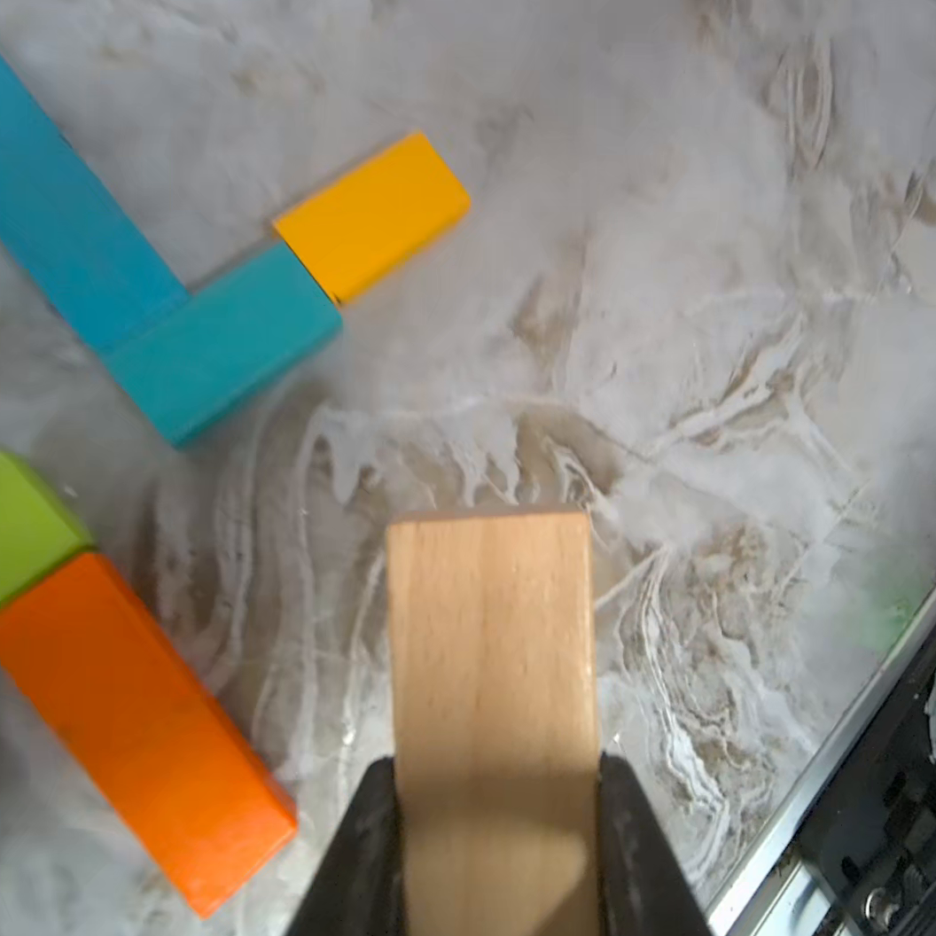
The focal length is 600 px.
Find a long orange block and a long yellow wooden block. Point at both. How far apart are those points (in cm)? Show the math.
Long orange block: at (77, 640), depth ≈ 15.1 cm
Long yellow wooden block: at (366, 222), depth ≈ 19.1 cm
Difference in the image plane ≈ 13.0 cm
Depth difference = 19.1 - 15.1 = 4.0 cm
Distance = √(difference in the image plane² + depth difference²) = √(13.0² + 4.0²) = 13.6 cm
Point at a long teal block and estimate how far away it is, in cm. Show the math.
Position in the image: (260, 318)
Edge pixels: (137, 404), (314, 281)
Span in pixels = √((314 - 137)² + (404 - 281)²) = 216 px
Real span ≈ 5.9 cm
Depth = focal length × real span / span in pixels = 600 × 5.9 / 216 = 16.4 cm
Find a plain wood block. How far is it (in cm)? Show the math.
Position in the image: (490, 599)
Edge pixels: (394, 744), (597, 735)
Span in pixels = √((597 - 394)² + (744 - 735)²) = 203 px
Real span ≈ 2.9 cm
Depth = focal length × real span / span in pixels = 600 × 2.9 / 203 = 8.6 cm
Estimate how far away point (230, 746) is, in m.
0.158
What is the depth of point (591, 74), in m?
0.246
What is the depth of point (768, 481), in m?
0.246
